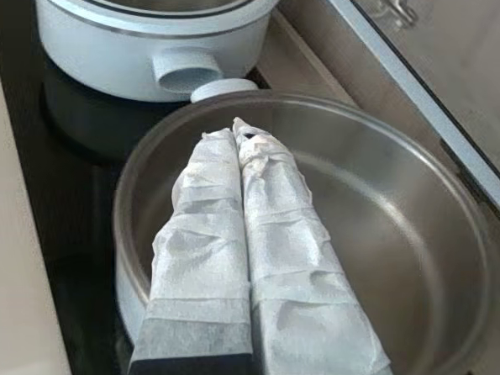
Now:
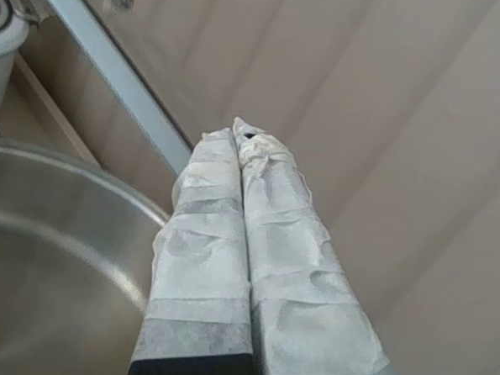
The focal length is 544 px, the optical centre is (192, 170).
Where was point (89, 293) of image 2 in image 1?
[360, 220]
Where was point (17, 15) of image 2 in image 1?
out of view
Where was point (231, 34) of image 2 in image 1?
out of view
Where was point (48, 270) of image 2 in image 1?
[320, 196]
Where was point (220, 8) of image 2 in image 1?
out of view
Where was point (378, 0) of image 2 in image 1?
out of view
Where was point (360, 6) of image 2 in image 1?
out of view
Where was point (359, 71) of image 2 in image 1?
out of view
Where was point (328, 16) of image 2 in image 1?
out of view
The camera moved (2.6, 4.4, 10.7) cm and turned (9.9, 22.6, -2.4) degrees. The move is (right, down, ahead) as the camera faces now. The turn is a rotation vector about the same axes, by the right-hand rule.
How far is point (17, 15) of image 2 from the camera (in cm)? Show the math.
Same point in image 1: out of view, so can't triangulate
Estimated depth ≈ 64.0 cm
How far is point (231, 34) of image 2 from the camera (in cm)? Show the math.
Same point in image 1: out of view, so can't triangulate
Estimated depth ≈ 51.0 cm
